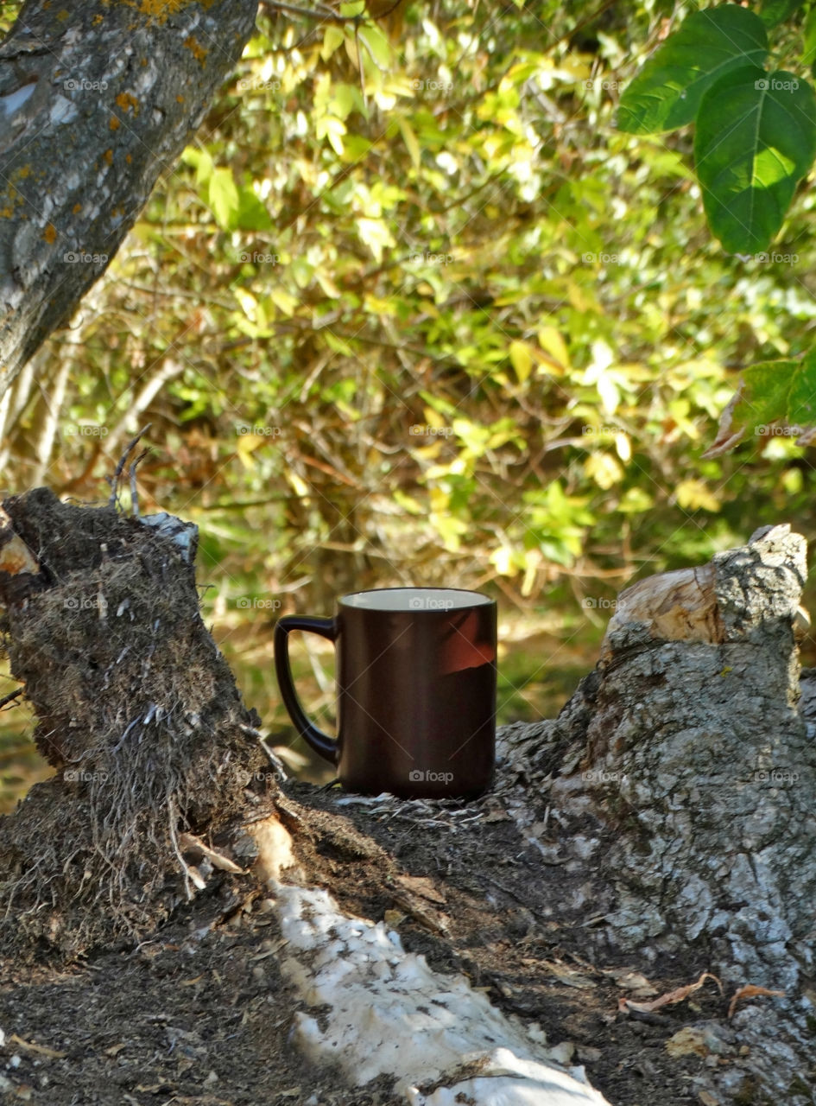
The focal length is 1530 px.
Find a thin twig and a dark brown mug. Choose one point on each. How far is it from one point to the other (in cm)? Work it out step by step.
Thin twig: pixel (122, 465), depth ≈ 72.8 cm
Dark brown mug: pixel (405, 689), depth ≈ 76.9 cm
Gap across the image ≈ 17.4 cm
Depth gap = 76.9 − 72.8 = 4.1 cm
Distance = √(gap across the image² + depth gap²) = √(17.4² + 4.1²) = 17.9 cm
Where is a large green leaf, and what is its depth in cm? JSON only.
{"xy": [691, 67], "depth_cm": 69.3}
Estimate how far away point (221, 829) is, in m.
0.710
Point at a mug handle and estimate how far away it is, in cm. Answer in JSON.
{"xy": [288, 683], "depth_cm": 81.2}
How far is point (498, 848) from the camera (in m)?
0.740
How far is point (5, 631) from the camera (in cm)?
71.4
